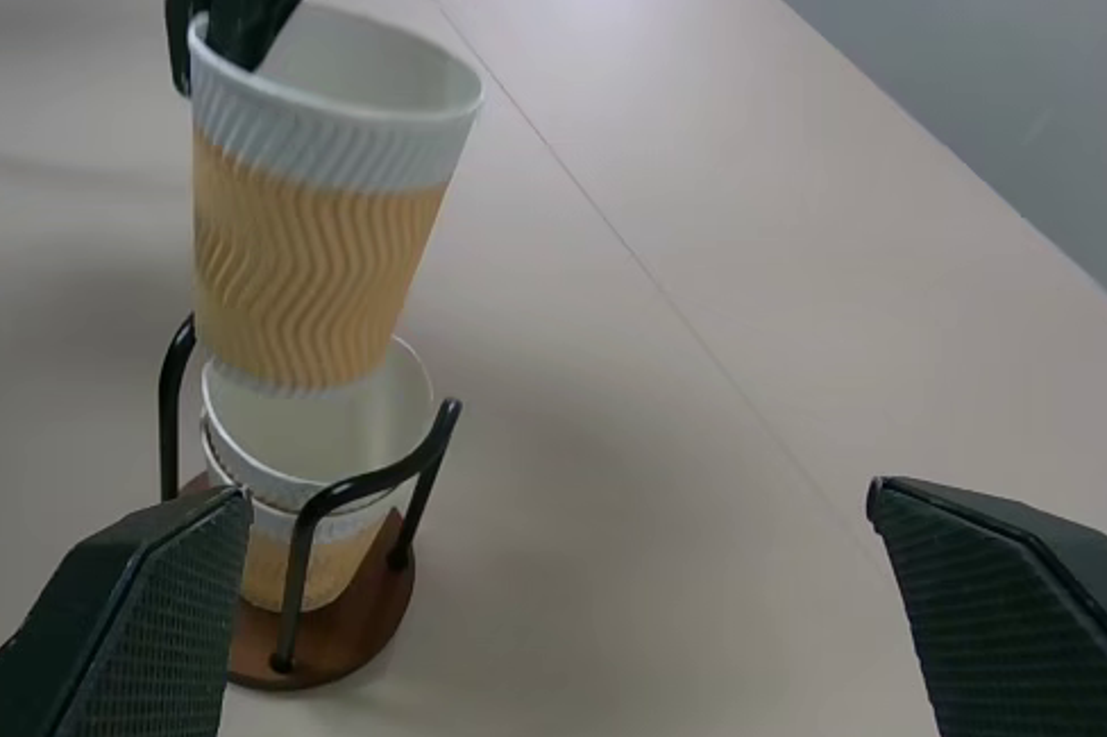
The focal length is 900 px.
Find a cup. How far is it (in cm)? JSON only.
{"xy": [327, 150], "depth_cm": 19.0}
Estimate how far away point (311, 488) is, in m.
0.26
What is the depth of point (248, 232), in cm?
20.7
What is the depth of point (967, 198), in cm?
74.0
